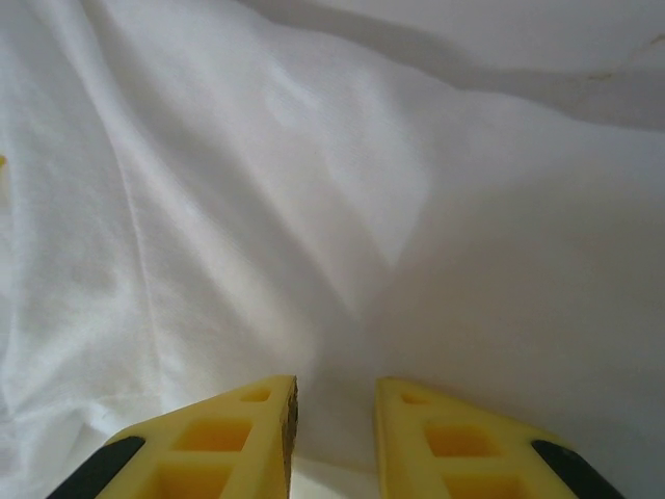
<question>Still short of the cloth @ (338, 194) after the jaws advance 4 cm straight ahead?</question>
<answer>No.</answer>
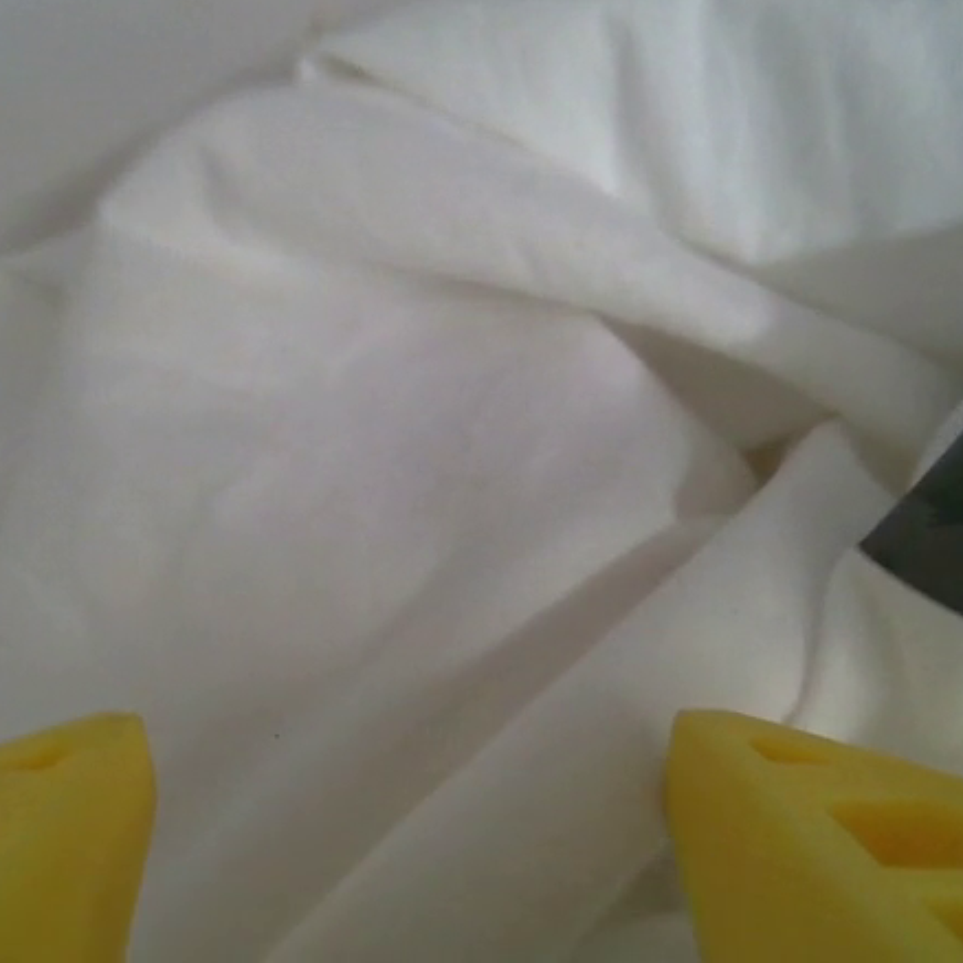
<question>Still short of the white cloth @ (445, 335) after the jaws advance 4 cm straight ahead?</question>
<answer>Yes.</answer>
